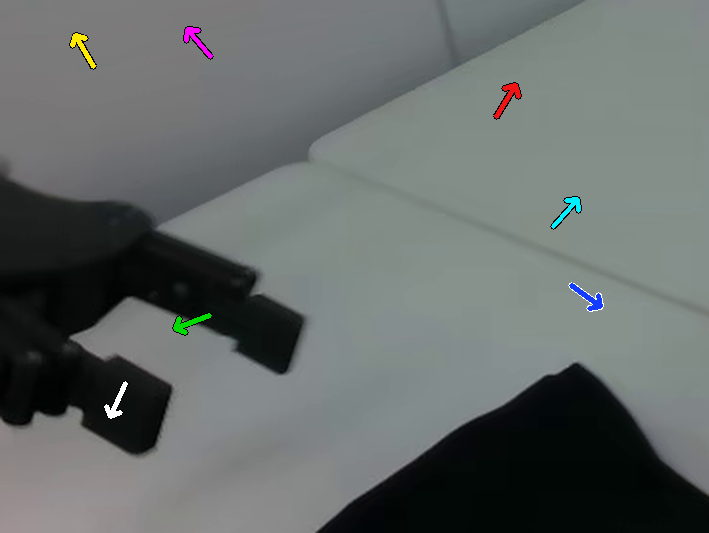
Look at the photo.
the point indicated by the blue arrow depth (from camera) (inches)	23.0
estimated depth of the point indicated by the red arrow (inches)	35.0
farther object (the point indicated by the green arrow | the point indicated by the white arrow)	point indicated by the green arrow
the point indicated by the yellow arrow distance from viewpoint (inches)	33.5
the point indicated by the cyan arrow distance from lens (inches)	27.3
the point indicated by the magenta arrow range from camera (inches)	34.8
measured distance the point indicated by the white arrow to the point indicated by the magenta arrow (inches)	20.9
